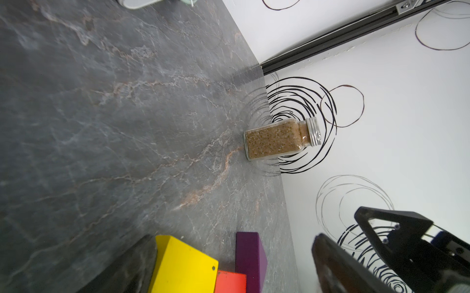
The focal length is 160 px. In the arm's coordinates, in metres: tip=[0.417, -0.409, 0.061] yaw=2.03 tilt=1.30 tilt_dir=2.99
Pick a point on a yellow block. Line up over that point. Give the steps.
Yellow block: at (182, 264)
Where the gripper would land: (182, 239)
Gap right in the image ≈ 0.002 m
Gap up in the image ≈ -0.013 m
Image right, in the arm's axes = (cos(yaw), sin(yaw)) = (cos(2.03), sin(2.03)) = (-0.443, 0.896)
Image up, in the arm's axes = (-sin(yaw), cos(yaw)) = (-0.896, -0.443)
Move = gap right × image right + gap up × image up = 0.002 × (-0.443, 0.896) + (-0.013) × (-0.896, -0.443) = (0.011, 0.008) m
New position = tip + move = (0.417, -0.409) + (0.011, 0.008) = (0.428, -0.401) m
Distance to move = √(0.011² + 0.008²) = 0.014 m
Lined up before moving (within 0.02 m)? 0.014 < 0.02, so yes
